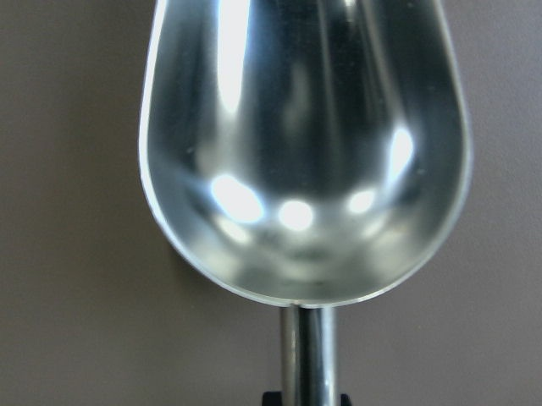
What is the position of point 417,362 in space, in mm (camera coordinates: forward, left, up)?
(168, -62, -69)

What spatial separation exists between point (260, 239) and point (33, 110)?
0.106 meters

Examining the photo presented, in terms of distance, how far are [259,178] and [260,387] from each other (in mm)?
96

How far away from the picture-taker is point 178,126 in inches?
5.10

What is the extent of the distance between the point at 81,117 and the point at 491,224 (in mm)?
171

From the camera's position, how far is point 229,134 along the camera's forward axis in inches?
5.24

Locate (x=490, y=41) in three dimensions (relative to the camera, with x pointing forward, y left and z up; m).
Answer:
(0.150, -0.084, 0.062)

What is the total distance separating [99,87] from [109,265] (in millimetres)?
72

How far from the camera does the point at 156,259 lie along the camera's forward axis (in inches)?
6.43

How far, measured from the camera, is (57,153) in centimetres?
15.8

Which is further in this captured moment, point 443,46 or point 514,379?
point 514,379

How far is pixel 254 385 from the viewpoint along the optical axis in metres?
0.170

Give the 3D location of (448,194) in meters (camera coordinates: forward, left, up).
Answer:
(0.138, -0.062, 0.002)

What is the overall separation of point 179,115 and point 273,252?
2.17 inches

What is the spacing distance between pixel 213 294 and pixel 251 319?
0.019 meters

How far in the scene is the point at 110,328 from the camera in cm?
16.8

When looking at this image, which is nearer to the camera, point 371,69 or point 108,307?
point 371,69

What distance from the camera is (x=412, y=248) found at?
0.131m

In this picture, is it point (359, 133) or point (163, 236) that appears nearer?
point (359, 133)

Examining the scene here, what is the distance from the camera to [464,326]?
166 mm

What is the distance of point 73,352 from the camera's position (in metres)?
0.169
